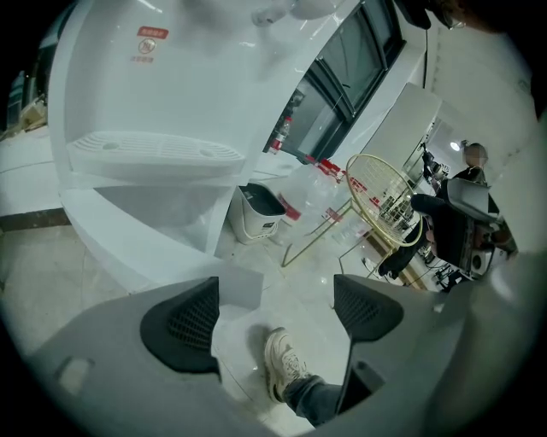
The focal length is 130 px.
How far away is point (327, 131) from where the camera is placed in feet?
4.072

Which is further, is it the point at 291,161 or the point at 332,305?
the point at 291,161

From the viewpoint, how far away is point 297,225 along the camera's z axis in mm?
666

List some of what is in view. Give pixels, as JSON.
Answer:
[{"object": "shoe", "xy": [281, 367]}, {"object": "cabinet", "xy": [149, 213]}, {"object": "drip tray", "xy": [155, 148]}, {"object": "dispenser", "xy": [127, 85]}]

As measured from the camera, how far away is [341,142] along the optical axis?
1.222m

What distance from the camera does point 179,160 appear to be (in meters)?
0.112

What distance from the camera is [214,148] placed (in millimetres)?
160

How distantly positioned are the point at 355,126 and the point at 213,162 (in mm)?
1598

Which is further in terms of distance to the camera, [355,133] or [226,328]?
[355,133]

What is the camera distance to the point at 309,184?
55.6 centimetres

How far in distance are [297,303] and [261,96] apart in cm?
68.0

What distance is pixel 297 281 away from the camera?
1.958 feet

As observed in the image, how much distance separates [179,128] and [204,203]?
19.4 centimetres

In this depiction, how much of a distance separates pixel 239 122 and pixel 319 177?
469mm

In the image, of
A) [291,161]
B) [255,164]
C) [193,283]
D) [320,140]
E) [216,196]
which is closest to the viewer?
[193,283]

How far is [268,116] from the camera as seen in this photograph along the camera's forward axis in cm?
16.3

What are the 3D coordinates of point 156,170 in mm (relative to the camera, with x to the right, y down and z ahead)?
(-121, -46, 102)

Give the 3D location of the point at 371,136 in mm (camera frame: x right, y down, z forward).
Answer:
(982, -781, 994)
